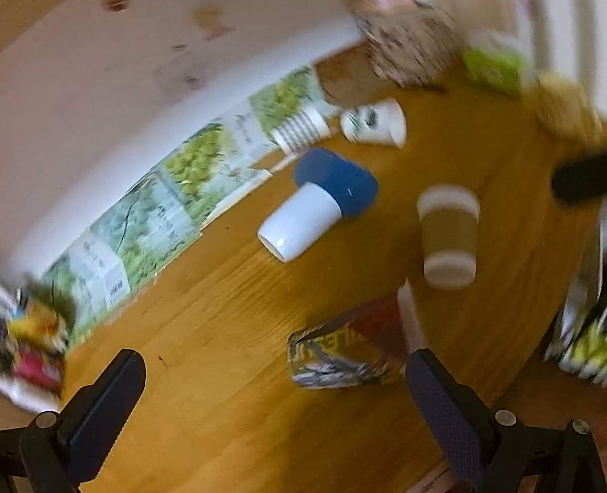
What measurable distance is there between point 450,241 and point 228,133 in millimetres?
421

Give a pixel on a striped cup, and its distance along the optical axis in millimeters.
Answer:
[302, 128], 485 millimeters

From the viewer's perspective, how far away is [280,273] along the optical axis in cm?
37.2

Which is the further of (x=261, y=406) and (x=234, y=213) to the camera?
(x=234, y=213)

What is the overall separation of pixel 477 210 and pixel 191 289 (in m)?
0.36

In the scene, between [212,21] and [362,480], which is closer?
[362,480]

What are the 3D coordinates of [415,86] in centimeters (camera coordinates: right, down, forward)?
(23.7, -32.8, 55.7)

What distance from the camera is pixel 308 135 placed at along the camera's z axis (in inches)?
19.31

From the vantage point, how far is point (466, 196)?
0.28 m

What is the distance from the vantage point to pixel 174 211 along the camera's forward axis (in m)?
0.53

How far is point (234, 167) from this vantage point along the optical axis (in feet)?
1.84

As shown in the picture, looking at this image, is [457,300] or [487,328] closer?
[487,328]

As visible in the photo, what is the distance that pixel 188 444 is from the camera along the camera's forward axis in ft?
0.86

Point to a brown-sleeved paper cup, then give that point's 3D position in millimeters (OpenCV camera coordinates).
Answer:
[447, 235], at (132, -11, 266)

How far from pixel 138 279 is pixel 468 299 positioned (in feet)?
1.52

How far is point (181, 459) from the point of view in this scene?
0.25 metres

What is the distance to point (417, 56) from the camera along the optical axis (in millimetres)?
504

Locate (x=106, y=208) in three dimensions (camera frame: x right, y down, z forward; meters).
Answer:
(-0.331, -0.069, 0.454)

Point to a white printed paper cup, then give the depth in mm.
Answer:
(374, 123), 424 mm

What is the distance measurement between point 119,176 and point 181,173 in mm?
113
